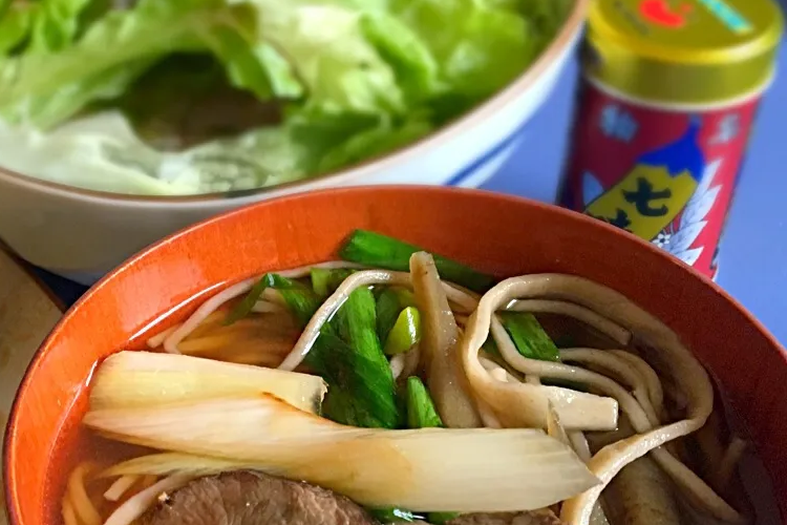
[request] Along its longest axis, how long is the white leek segment at (362, 455)? (in inches) Round it. Write numbers in words.
[reply] four inches
[request] please estimate depth for the green onion piece at (400, 259)
(in inches) Round it. Write numbers in words.
[reply] twelve inches
[request] Give the depth of the white leek segment at (362, 455) relative to the camera. (in inches) Round it. Write numbers in words.
[reply] eleven inches
